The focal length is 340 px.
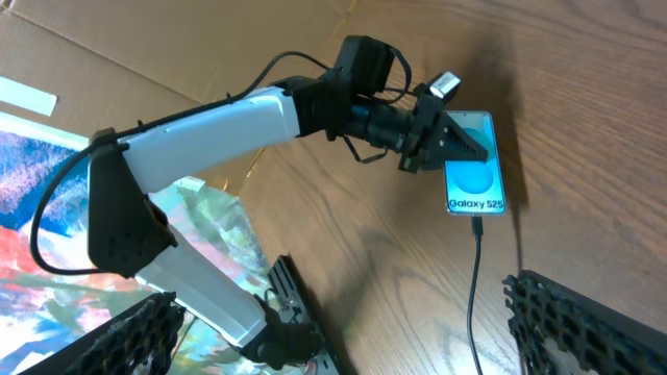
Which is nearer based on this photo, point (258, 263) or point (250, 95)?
point (250, 95)

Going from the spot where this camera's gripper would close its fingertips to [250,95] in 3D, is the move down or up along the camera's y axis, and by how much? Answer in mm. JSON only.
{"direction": "up", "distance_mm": 133}

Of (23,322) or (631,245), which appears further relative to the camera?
(23,322)

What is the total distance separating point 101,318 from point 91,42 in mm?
839

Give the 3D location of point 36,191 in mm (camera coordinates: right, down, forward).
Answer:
(-695, 13, 793)

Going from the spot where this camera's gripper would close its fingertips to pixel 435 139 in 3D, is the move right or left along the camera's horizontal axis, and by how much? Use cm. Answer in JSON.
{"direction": "right", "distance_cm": 12.8}

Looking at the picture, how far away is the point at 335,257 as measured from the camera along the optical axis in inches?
25.07

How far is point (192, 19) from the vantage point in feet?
2.440

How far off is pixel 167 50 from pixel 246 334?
0.641 meters

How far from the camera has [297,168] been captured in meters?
0.826

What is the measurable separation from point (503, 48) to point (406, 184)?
0.255 meters

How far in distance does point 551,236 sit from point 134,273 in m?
0.454

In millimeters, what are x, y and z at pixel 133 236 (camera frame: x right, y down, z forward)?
(-184, 48, 315)

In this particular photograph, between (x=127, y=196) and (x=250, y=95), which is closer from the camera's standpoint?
(x=127, y=196)

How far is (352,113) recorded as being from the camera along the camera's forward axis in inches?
16.67

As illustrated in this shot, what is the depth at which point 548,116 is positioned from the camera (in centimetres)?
43.5

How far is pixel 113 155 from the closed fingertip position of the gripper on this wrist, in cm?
27.0

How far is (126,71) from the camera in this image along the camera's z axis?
2.430 ft

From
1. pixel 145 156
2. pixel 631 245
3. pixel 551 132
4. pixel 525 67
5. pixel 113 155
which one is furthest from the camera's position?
pixel 525 67

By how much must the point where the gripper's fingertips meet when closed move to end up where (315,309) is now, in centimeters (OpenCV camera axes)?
(-2.8, 19.6, 53.4)

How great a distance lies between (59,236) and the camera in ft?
2.884

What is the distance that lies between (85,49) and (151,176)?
0.570 m

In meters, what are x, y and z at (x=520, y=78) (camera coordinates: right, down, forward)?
(0.271, -0.153, 0.478)

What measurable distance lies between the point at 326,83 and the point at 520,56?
0.306 m

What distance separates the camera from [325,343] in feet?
1.827

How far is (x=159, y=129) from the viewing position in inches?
12.45

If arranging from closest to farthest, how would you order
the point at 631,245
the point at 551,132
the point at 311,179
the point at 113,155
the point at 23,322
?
the point at 113,155 < the point at 631,245 < the point at 551,132 < the point at 311,179 < the point at 23,322
